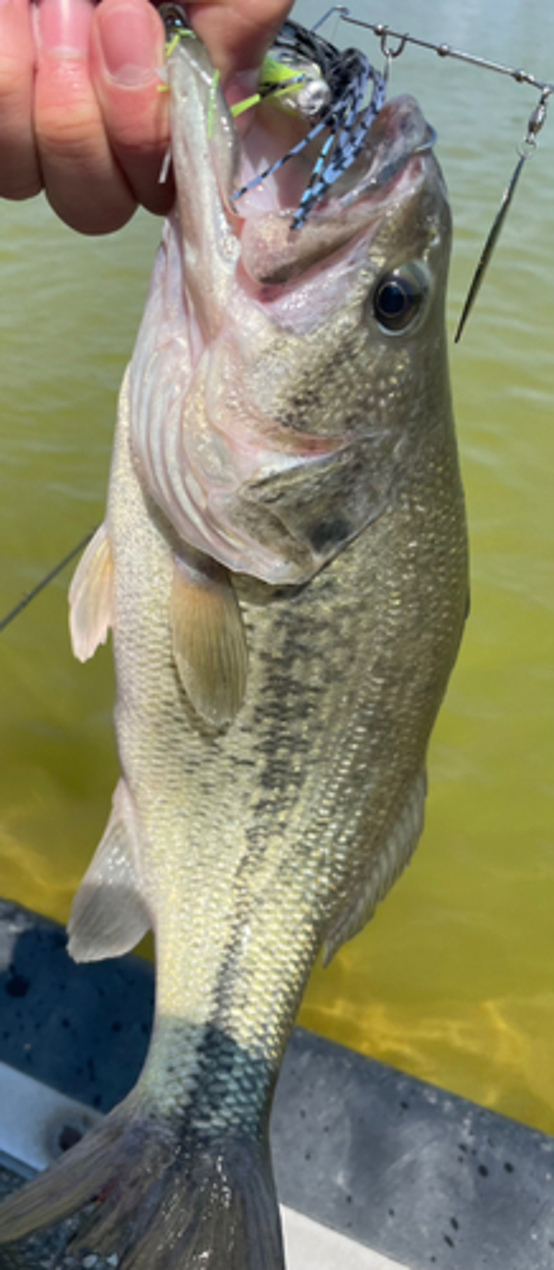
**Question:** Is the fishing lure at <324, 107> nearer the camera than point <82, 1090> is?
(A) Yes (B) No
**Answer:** A

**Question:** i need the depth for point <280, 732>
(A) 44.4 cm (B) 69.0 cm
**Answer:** A

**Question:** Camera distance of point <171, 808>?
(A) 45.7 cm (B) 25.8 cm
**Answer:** A

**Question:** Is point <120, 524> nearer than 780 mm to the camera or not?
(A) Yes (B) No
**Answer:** A

